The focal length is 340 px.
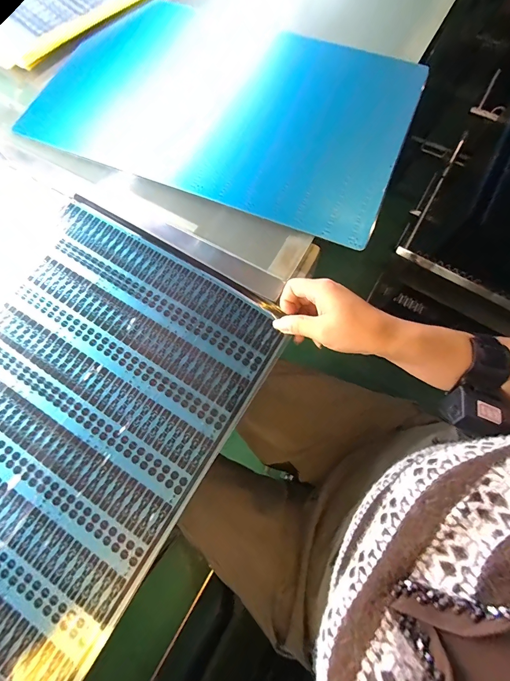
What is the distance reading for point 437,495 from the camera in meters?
0.23

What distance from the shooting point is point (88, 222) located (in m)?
0.41

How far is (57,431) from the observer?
0.35 metres

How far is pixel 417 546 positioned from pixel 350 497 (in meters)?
0.24

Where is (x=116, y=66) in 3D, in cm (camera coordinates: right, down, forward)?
(-21.2, -41.8, 49.4)

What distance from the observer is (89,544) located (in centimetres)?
32.5

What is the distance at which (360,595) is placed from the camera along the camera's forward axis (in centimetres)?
22.9

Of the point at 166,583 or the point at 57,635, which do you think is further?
the point at 166,583

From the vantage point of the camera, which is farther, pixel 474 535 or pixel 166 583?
pixel 166 583

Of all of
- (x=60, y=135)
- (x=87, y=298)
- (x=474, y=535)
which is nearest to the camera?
(x=474, y=535)

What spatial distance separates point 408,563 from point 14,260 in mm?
502

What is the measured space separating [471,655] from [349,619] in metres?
0.07

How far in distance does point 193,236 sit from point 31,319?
0.21 metres

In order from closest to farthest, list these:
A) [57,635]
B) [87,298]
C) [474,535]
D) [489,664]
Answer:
[489,664] → [474,535] → [57,635] → [87,298]

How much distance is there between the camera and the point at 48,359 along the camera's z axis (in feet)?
1.22

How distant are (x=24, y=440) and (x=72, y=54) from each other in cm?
56.0

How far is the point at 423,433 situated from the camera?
45.5 cm

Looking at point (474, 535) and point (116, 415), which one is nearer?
point (474, 535)

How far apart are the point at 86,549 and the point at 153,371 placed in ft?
0.58

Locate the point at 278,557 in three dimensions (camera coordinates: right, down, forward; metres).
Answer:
(0.030, 0.281, 0.451)

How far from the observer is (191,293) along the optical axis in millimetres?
383

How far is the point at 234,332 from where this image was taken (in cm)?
37.2

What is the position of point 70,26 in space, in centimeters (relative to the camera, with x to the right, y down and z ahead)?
(-29.0, -49.5, 50.5)
